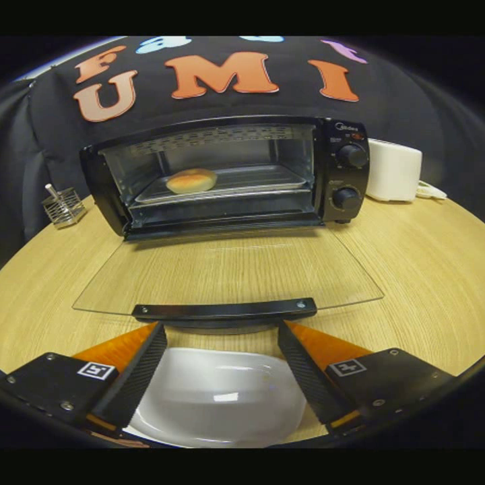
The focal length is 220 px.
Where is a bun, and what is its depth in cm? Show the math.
Pixel: (191, 180)
Endpoints: (165, 185), (217, 177)
Apparent size = sqrt((217 - 165)^2 + (185 - 177)^2) = 53 px
True size ≈ 7.3 cm
Distance = focal length * true size / apparent size = 220 * 7.3 / 53 = 30.3 cm
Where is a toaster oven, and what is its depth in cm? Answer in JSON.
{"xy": [225, 175], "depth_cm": 35.8}
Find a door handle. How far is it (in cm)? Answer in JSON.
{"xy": [223, 310], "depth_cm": 15.5}
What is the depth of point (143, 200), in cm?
29.6
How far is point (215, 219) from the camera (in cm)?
29.0
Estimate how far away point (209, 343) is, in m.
0.170
